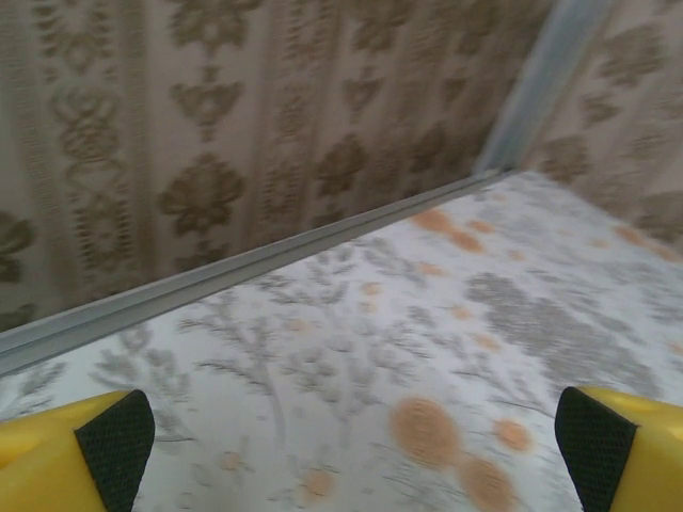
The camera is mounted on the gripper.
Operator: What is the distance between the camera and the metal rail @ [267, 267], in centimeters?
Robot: Approx. 29.8cm.
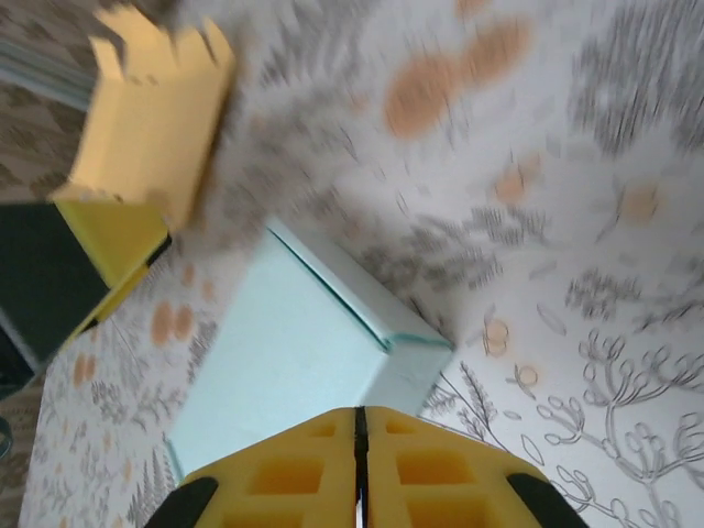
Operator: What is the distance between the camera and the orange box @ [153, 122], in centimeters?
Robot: Approx. 48.1cm.
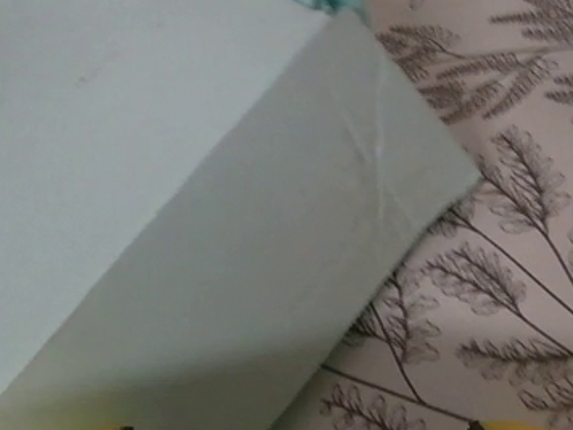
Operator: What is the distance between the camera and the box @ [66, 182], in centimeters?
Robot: Approx. 9.6cm.
